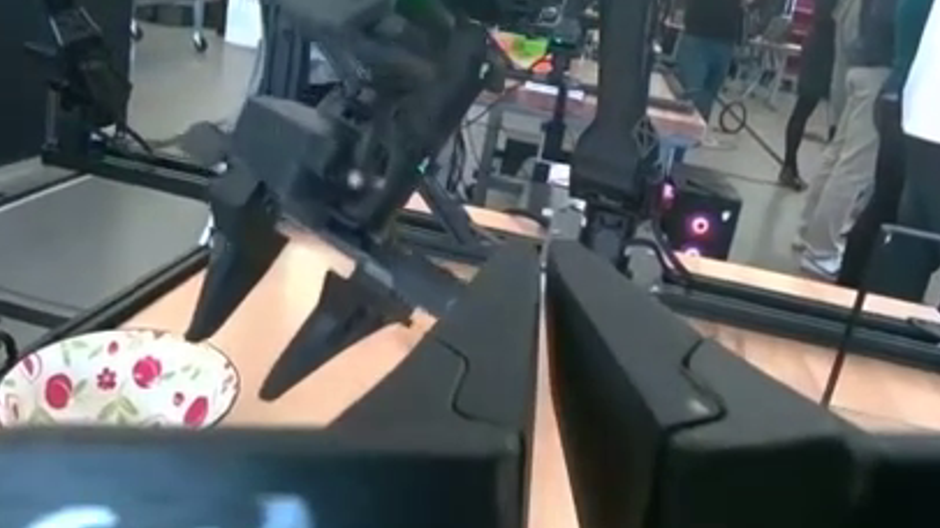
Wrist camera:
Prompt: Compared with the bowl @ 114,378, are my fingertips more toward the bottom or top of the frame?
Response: top

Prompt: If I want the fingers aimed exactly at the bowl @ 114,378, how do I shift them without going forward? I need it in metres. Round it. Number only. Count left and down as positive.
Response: 0.21, 0.21

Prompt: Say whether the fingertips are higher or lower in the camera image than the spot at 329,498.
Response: higher

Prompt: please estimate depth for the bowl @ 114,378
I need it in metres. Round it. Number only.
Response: 0.43

